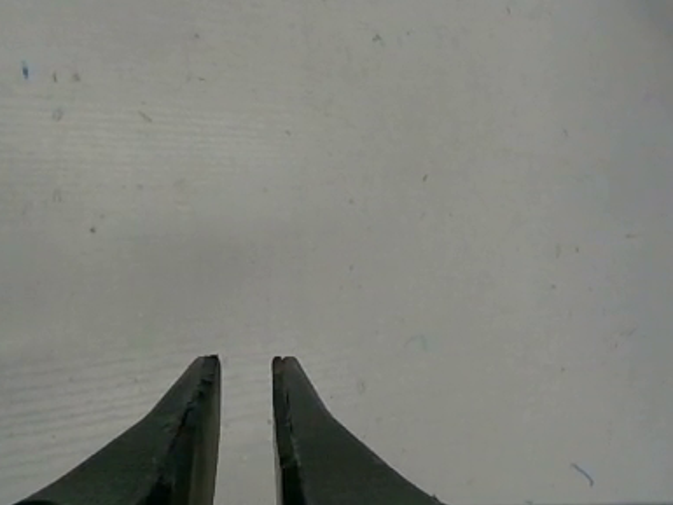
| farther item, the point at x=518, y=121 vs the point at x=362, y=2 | the point at x=518, y=121 |
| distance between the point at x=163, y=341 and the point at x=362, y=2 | 17.8 centimeters |
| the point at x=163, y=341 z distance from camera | 27.4 centimeters |
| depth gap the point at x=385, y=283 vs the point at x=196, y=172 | 5.3 centimeters |
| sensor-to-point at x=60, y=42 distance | 24.7 centimeters |
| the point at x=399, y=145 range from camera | 33.1 centimeters |
